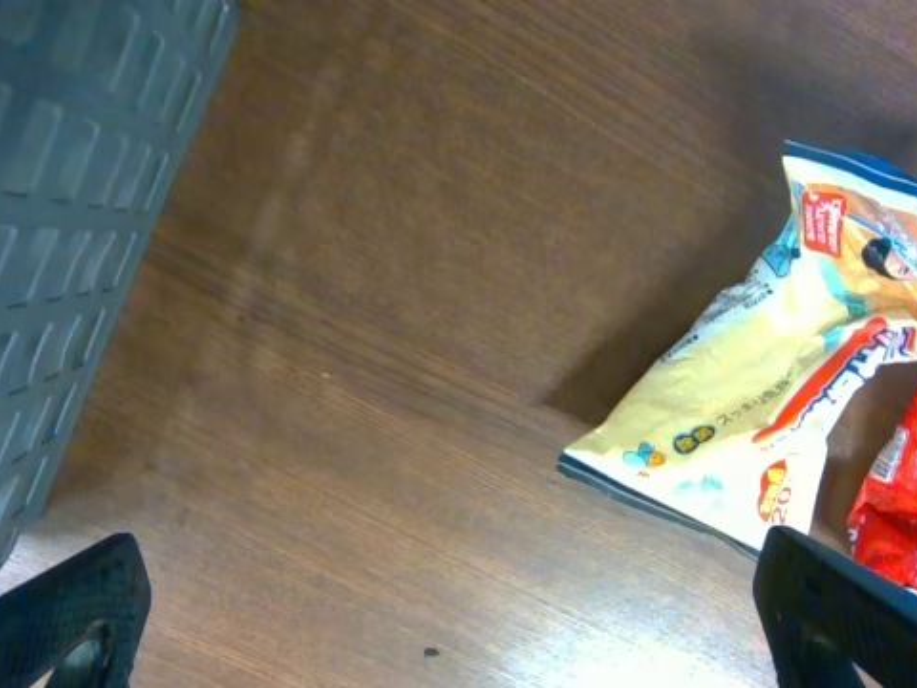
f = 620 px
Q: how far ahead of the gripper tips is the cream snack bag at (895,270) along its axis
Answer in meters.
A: 0.154
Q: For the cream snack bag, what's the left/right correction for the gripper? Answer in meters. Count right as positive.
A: 0.169
